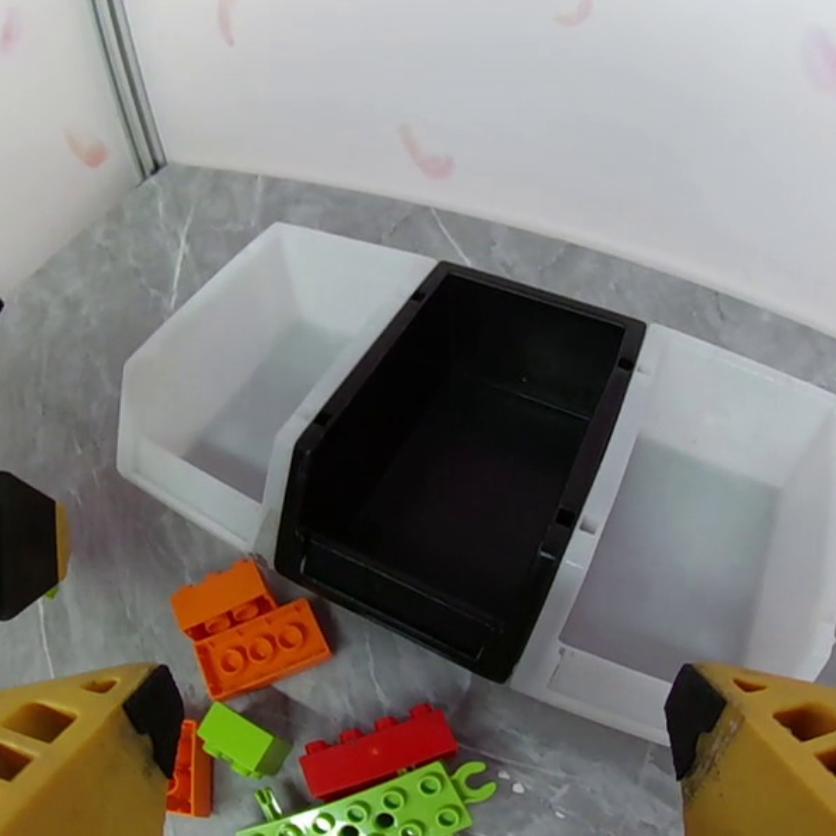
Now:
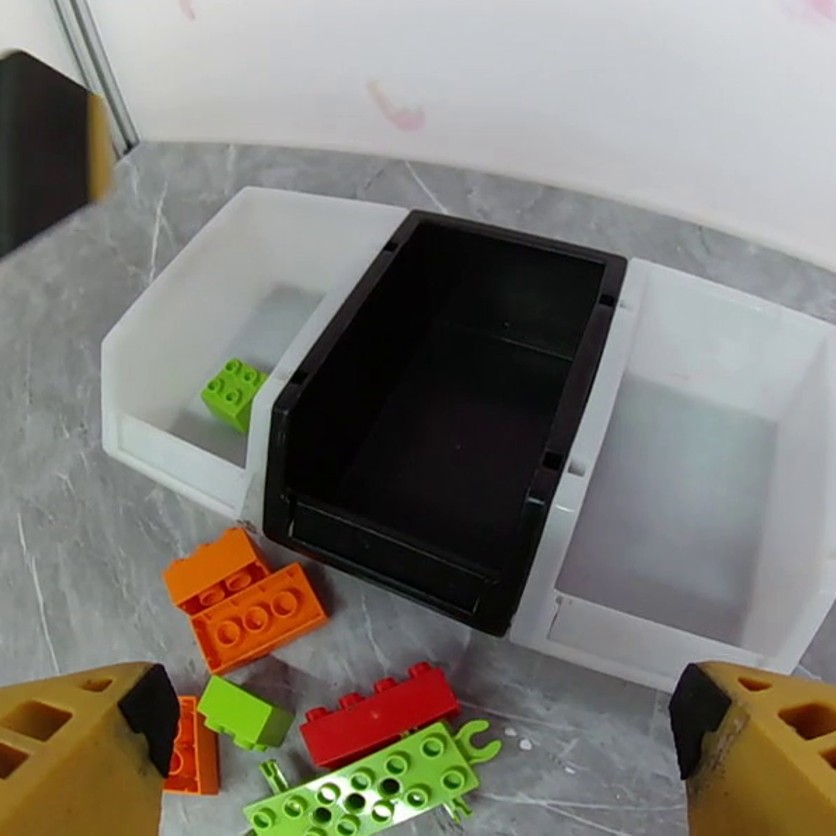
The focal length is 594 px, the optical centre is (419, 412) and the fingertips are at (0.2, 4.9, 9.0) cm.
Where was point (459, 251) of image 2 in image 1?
[479, 304]
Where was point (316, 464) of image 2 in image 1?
[330, 504]
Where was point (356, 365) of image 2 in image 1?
[378, 410]
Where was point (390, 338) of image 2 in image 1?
[411, 386]
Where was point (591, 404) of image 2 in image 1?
[605, 464]
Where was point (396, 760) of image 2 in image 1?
[392, 796]
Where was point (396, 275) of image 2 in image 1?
[419, 324]
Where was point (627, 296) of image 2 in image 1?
[645, 361]
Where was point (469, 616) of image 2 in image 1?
[472, 661]
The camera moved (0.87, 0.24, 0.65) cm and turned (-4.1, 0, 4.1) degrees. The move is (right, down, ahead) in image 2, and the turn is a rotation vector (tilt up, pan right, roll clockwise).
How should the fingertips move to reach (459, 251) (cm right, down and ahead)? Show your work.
Same point in image 1: (479, 304)
Lens distortion: small, but the parallax is too slight for a reliable depth
Depth by eye ≈ 30.8 cm
Right of the camera ≈ 2.1 cm
Down from the camera ≈ -8.6 cm
Offset = (right, down, depth) - fingertips = (2.1, -8.6, 30.8) - (0.2, 4.9, 9.0) = (1.9, -13.5, 21.8) cm
If I closed now, would that point be between the fingertips? no
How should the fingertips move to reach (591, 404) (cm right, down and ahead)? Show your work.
Same point in image 1: (605, 464)
Lens distortion: small, but the parallax is too slight for a reliable depth
Depth by eye ≈ 22.8 cm
Right of the camera ≈ 6.8 cm
Down from the camera ≈ -0.3 cm
Offset = (right, down, depth) - fingertips = (6.8, -0.3, 22.8) - (0.2, 4.9, 9.0) = (6.6, -5.2, 13.8) cm
If I closed now, would that point be between the fingertips? no
